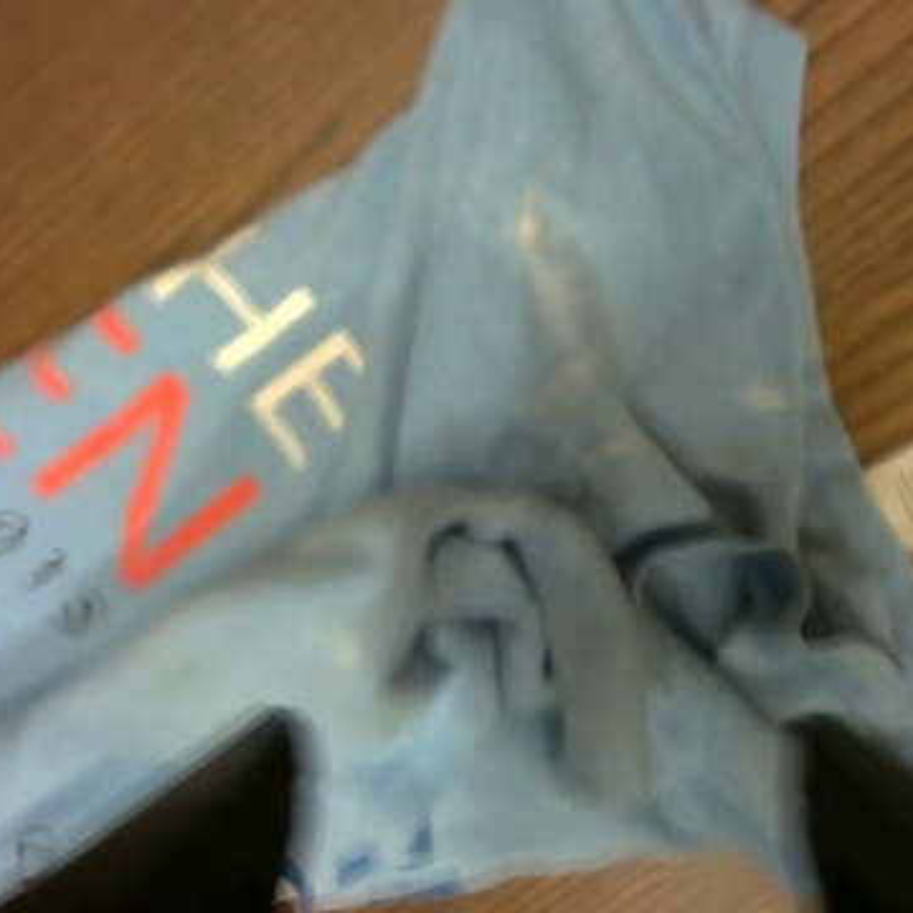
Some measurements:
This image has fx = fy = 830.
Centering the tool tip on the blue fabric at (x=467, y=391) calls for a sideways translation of 2.2 centimetres to the left.
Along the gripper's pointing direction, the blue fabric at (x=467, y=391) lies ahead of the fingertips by 13.7 centimetres.
